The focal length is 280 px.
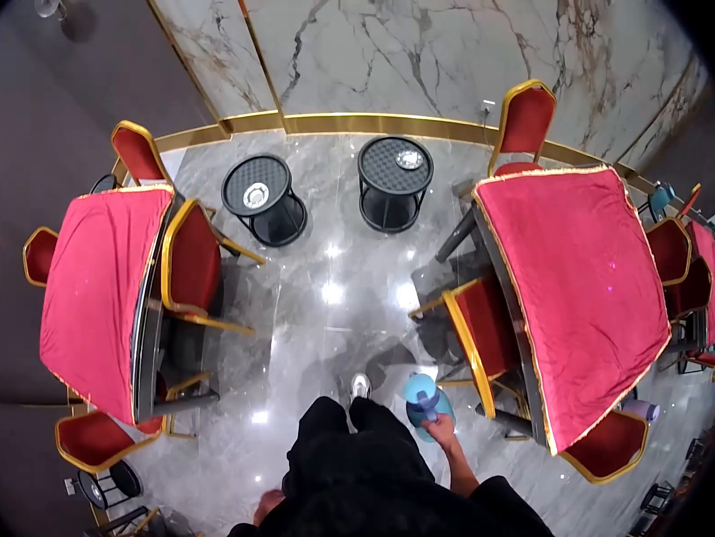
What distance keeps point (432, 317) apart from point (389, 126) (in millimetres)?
1367

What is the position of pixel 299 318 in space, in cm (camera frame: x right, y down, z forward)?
(-30.9, 27.0, 144.7)

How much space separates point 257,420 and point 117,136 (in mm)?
1681

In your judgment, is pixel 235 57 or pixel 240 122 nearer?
pixel 235 57

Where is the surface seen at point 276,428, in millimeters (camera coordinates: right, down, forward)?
(-415, 858, 1245)

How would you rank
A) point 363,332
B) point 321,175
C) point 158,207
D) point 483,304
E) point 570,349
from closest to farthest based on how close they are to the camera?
point 570,349 → point 158,207 → point 483,304 → point 363,332 → point 321,175

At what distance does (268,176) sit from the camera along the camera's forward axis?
1.236m

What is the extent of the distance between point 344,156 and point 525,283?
4.569 feet

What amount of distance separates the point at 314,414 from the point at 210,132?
212.1cm

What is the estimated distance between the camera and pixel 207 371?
132.7 centimetres

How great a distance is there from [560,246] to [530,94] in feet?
2.251

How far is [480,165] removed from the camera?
165.9cm

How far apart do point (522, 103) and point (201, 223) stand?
1.419 m

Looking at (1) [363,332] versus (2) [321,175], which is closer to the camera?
(1) [363,332]

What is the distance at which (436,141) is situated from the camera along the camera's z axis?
167.8 centimetres

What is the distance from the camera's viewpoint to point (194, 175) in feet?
5.612

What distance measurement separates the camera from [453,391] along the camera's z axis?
51.85 inches

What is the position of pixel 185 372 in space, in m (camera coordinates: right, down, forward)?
(-0.974, 0.607, 1.277)

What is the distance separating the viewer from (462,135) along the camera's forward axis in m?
1.685

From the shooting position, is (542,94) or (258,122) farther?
(258,122)

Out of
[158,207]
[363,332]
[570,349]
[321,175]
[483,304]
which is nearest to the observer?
[570,349]

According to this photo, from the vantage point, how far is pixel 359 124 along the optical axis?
71.64 inches

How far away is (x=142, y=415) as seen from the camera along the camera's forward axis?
2.131ft
